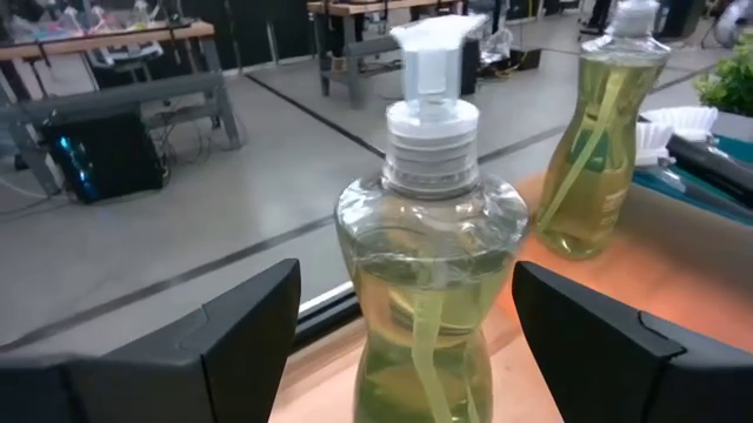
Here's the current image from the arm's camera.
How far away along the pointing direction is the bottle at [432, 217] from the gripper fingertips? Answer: 1.5 centimeters along the approach axis.
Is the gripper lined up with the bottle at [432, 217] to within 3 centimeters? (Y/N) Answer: Y
